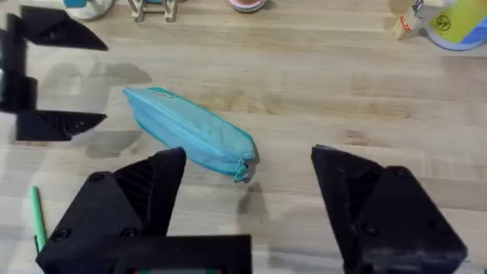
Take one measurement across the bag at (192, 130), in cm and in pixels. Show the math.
Real size ≈ 21.1 cm
Edges: (125, 95), (247, 160)
Size in pixels = √((247 − 125)² + (160 − 95)²) = 138 px
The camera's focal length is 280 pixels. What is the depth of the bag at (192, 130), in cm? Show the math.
Depth = focal length × real size ÷ size in pixels = 280 × 21.1 ÷ 138 = 42.8 cm
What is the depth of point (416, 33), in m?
0.521
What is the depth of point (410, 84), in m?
0.492
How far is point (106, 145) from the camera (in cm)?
49.6
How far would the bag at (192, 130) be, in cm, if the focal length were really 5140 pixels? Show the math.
Depth = focal length × real size ÷ size in pixels = 5140 × 21.1 ÷ 138 = 785.9 cm
